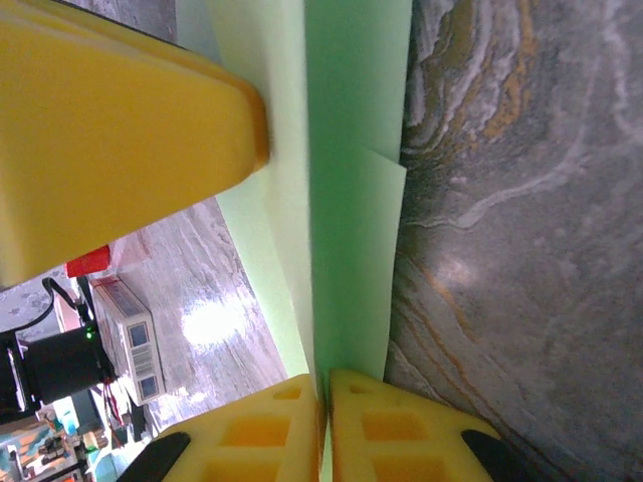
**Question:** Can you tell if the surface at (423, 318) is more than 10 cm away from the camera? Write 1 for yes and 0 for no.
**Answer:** 0

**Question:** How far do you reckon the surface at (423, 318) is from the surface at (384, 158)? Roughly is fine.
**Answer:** 3 cm.

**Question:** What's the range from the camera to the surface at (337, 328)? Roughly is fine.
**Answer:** 8 cm.

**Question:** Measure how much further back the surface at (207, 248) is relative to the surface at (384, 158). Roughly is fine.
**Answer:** 8 cm.

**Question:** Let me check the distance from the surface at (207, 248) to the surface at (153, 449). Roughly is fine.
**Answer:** 9 cm.

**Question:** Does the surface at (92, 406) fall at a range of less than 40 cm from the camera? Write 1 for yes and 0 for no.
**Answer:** 0

